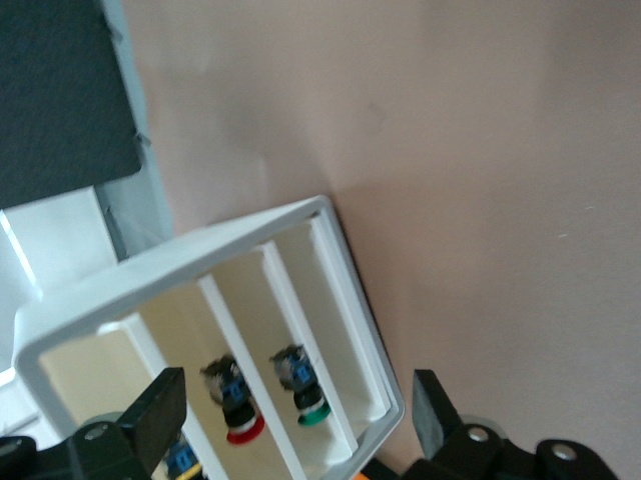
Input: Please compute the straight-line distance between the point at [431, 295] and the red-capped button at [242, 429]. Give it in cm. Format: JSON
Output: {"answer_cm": 21.9}
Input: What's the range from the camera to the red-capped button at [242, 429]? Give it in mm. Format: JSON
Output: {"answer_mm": 365}
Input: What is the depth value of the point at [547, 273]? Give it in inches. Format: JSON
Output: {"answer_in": 11.1}
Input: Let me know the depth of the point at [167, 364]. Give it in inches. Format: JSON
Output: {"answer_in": 12.4}
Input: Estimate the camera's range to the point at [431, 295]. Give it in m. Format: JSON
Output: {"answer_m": 0.369}
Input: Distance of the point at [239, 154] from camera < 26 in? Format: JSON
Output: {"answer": true}
